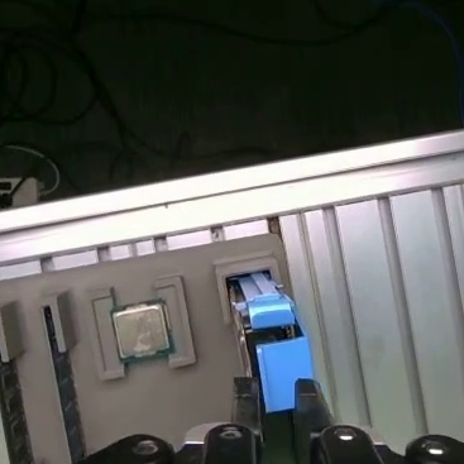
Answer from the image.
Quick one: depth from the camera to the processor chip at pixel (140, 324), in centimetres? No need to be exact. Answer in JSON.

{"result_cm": 33}

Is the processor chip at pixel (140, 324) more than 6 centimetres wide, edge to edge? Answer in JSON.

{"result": false}

